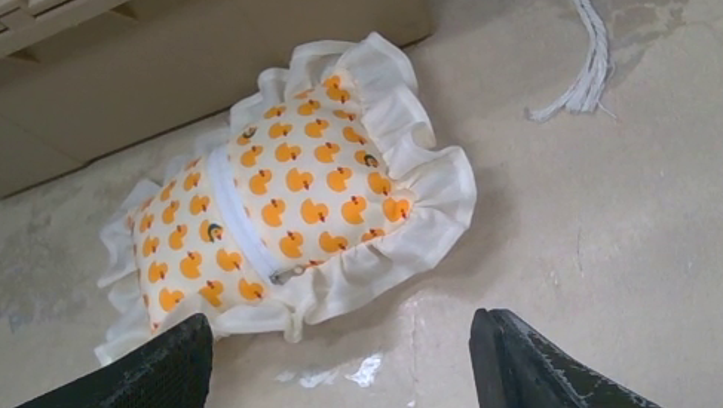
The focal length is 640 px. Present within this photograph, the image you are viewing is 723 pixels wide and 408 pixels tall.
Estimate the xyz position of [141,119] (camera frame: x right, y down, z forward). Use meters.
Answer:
(-0.166, -0.064, 0.490)

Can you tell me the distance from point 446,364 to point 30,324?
0.332 m

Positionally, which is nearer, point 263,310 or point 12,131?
point 263,310

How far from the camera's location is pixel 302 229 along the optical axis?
376 millimetres

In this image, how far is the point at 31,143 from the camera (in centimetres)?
49.1

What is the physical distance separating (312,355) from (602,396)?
32.7 cm

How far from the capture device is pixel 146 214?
0.434 m

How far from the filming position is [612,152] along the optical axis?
1.259 feet

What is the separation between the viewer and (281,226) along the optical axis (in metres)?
0.379

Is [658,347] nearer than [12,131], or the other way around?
[658,347]

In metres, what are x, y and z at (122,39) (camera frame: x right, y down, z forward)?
(-0.150, -0.103, 0.407)

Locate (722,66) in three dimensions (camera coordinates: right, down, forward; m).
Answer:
(0.220, -0.084, 0.378)

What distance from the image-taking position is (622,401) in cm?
9.0

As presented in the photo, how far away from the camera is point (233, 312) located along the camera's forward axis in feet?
1.212

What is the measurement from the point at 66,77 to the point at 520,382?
0.406m

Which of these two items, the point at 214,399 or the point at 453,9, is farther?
the point at 453,9

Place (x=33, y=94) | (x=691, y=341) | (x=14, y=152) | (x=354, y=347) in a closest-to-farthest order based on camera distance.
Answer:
(x=691, y=341)
(x=354, y=347)
(x=33, y=94)
(x=14, y=152)

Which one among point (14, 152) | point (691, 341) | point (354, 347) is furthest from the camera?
point (14, 152)

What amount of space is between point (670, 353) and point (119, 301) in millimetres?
358

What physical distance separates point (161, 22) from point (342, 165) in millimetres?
145

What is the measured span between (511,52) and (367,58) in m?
0.100

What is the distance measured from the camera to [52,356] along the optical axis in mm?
479

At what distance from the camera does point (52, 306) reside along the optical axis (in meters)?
0.497
